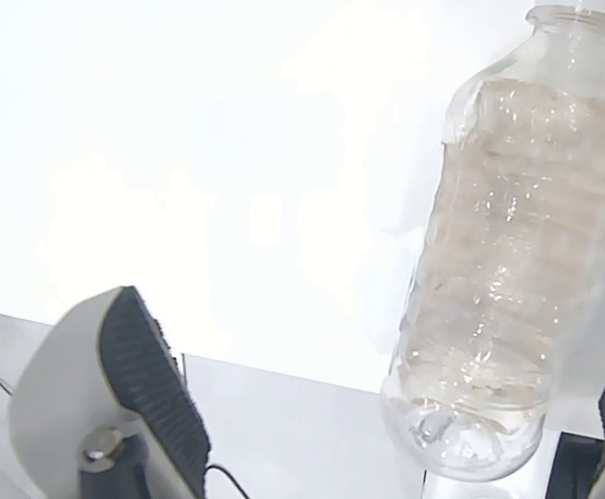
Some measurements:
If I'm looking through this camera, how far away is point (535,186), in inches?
About 5.4in
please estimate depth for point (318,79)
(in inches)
About 8.3in
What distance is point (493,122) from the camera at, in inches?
About 5.5in
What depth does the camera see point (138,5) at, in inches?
About 9.2in
